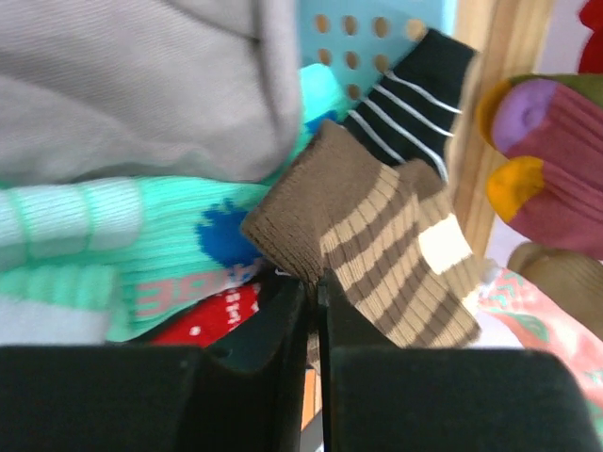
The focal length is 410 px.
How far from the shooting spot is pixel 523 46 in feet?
1.136

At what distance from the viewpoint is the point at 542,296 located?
0.870ft

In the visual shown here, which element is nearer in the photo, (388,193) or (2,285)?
(2,285)

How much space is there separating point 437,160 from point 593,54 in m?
0.256

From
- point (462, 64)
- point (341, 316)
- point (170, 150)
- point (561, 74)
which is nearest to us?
point (341, 316)

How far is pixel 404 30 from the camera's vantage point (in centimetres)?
16.0

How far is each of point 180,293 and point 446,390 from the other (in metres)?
0.128

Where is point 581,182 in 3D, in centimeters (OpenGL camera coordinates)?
(22.5, 3.5, -30.6)

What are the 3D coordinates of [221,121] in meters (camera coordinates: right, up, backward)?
(-0.026, 0.034, -0.135)

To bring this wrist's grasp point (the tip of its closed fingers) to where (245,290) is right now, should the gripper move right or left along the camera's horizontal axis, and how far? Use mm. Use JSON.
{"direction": "left", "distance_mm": 29}

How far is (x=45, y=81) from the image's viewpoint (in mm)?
103

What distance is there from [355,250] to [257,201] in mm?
41

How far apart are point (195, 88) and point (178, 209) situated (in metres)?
0.038

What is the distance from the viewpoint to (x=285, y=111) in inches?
5.75

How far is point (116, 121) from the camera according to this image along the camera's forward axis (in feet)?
0.335

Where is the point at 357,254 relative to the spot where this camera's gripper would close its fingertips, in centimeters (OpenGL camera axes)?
(1.6, 0.8, -0.5)

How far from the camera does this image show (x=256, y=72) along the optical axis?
139 millimetres

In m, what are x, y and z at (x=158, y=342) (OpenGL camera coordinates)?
(-0.052, -0.043, -0.154)

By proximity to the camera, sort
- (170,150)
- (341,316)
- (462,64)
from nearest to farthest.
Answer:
(341,316), (170,150), (462,64)

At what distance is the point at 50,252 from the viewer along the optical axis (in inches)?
4.18

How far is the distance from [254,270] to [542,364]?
0.145m

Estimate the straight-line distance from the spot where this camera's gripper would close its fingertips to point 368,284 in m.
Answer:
0.023

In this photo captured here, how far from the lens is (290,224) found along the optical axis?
137mm

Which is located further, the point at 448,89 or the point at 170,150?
the point at 448,89

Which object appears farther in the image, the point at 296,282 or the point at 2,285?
the point at 296,282

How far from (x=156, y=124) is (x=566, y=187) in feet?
1.063

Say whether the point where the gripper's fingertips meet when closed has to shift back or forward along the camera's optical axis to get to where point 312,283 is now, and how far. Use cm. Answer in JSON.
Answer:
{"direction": "back", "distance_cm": 2.4}
